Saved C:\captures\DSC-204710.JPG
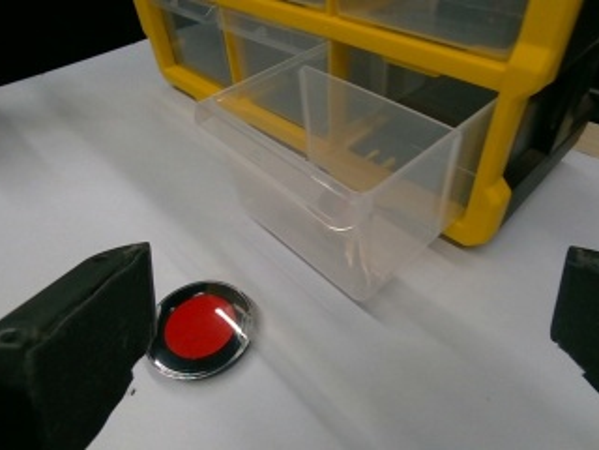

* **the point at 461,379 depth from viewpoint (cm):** 20
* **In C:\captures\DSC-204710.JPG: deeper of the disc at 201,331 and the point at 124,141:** point at 124,141
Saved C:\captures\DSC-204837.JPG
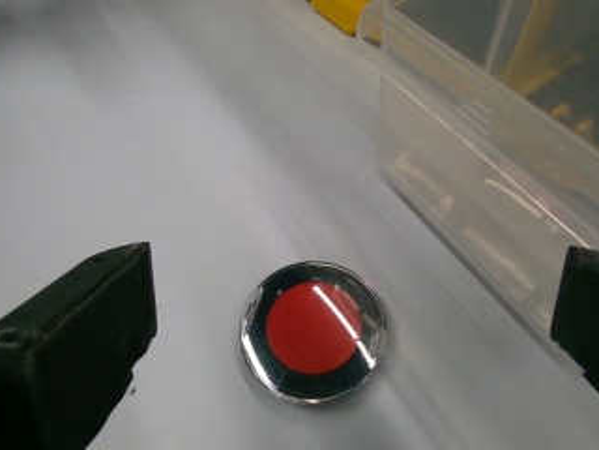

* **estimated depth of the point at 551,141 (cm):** 10
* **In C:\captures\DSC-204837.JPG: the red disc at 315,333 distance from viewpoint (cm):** 17
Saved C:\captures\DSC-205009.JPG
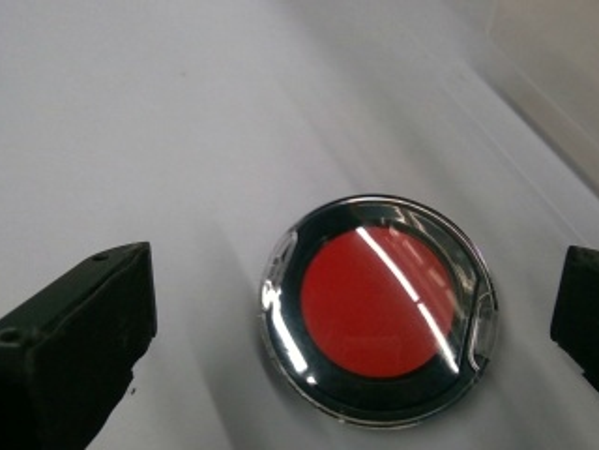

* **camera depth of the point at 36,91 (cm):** 16
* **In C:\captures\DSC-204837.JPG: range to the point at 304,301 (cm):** 18
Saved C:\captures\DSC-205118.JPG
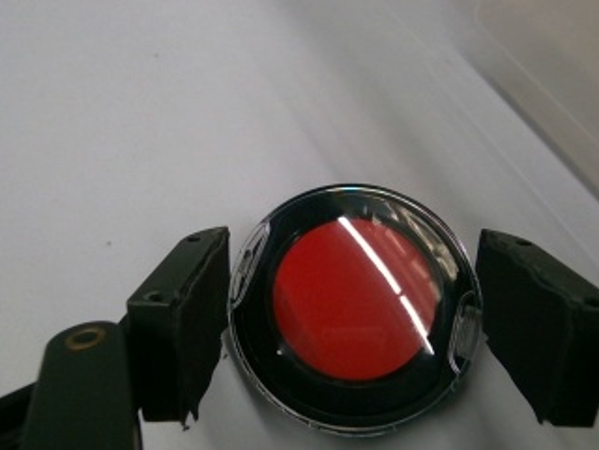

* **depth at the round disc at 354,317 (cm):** 9
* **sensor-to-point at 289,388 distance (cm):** 8
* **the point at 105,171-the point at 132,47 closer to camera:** point at 105,171
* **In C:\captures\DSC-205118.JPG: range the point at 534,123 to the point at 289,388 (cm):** 11
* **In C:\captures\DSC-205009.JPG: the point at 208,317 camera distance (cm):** 12
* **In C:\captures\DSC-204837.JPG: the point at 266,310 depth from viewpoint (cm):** 18
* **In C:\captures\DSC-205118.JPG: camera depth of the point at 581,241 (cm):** 11
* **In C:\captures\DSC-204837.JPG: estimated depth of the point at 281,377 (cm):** 16
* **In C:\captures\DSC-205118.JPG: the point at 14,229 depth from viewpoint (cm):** 13
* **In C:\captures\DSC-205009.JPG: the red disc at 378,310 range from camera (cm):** 11
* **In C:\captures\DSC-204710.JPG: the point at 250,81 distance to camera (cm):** 24
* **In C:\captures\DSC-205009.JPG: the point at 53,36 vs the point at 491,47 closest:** point at 491,47
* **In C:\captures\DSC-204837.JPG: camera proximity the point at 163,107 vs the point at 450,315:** point at 450,315
